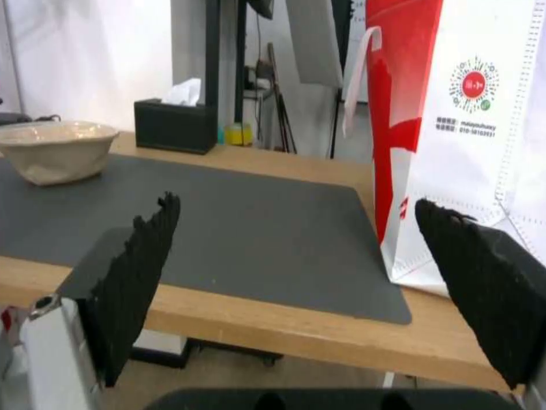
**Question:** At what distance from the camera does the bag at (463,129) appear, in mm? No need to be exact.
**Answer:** 310mm.

